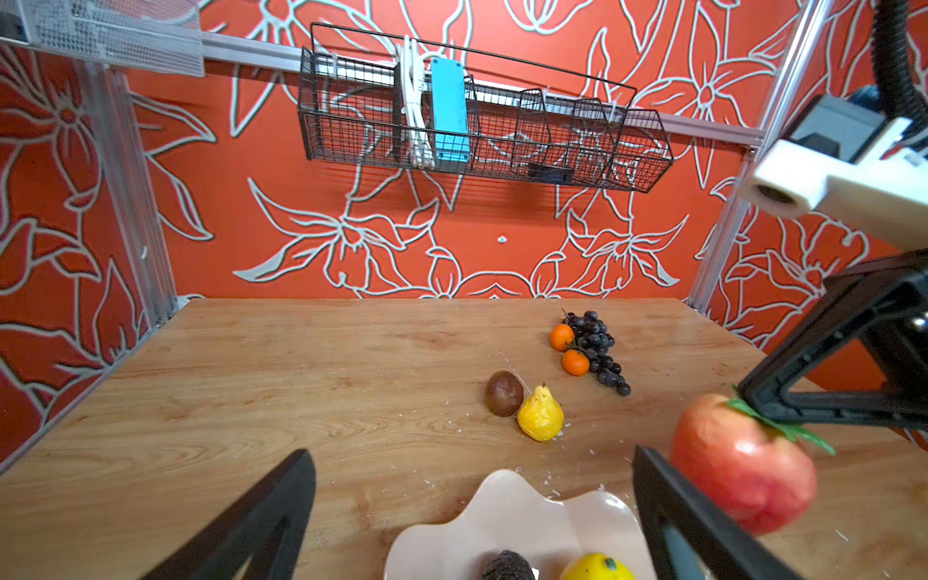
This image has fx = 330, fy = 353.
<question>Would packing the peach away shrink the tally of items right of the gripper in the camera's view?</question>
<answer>Yes.</answer>
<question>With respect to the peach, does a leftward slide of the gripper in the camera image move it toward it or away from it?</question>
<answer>Away from it.</answer>
